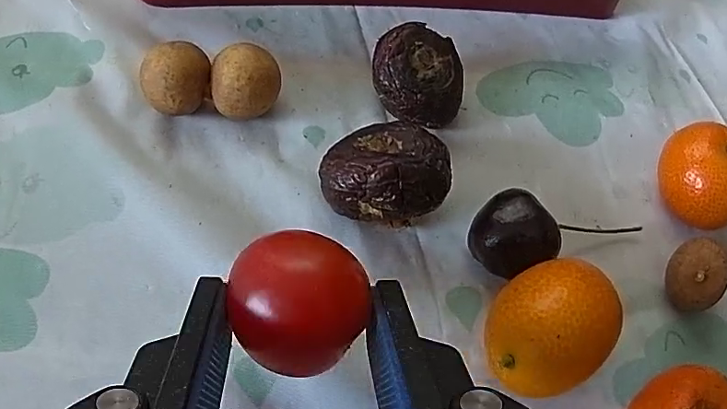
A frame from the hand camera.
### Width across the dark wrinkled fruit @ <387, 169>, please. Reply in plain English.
To grasp the dark wrinkled fruit @ <387, 169>, the gripper must open about 3.7cm.

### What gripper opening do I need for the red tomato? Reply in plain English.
The red tomato measures 2.9cm across.

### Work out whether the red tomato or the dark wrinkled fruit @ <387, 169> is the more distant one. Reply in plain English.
Between the red tomato and the dark wrinkled fruit @ <387, 169>, the greater distance from the camera belongs to the dark wrinkled fruit.

